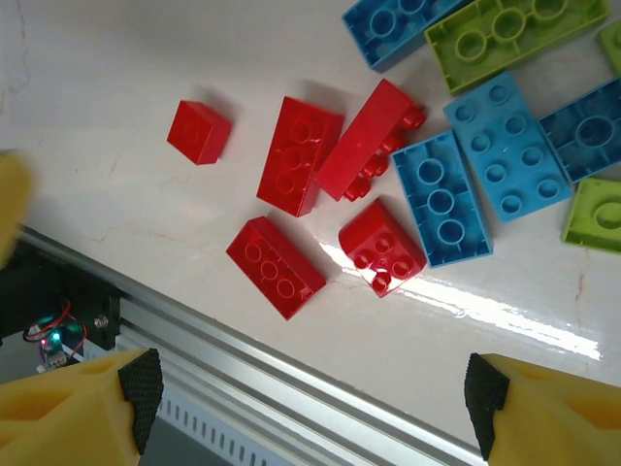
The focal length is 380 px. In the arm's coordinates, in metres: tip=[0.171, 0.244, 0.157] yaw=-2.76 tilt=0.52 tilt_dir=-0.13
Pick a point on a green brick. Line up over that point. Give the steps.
Green brick: at (594, 223)
Spot straight below the gripper: (420, 247)
Offset right in the image ≈ 0.076 m
Offset up in the image ≈ 0.020 m
Image right, in the arm's axes = (cos(yaw), sin(yaw)) = (cos(-2.76), sin(-2.76)) = (-0.928, -0.372)
Image up, in the arm's axes = (-sin(yaw), cos(yaw)) = (0.372, -0.928)
Move = offset right · image right + offset up · image up = 0.076 · (-0.928, -0.372) + 0.020 · (0.372, -0.928) = (-0.063, -0.047) m
Target = tip + move = (0.171, 0.244) + (-0.063, -0.047) = (0.108, 0.197) m
Length of the move = √((-0.063)² + (-0.047)²) = 0.079 m
Lined up to begin with (within 0.02 m)? 0.079 ≥ 0.02, so no
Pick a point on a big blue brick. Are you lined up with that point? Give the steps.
Big blue brick: at (583, 130)
Spot straight below the gripper: (420, 247)
Offset right in the image ≈ 0.065 m
Offset up in the image ≈ 0.061 m
Image right, in the arm's axes = (cos(yaw), sin(yaw)) = (cos(-2.76), sin(-2.76)) = (-0.928, -0.372)
Image up, in the arm's axes = (-sin(yaw), cos(yaw)) = (0.372, -0.928)
Move = offset right · image right + offset up · image up = 0.065 · (-0.928, -0.372) + 0.061 · (0.372, -0.928) = (-0.038, -0.081) m
Target = tip + move = (0.171, 0.244) + (-0.038, -0.081) = (0.133, 0.163) m
Length of the move = √((-0.038)² + (-0.081)²) = 0.089 m
Lined up (within 0.02 m)? 0.089 ≥ 0.02, so no
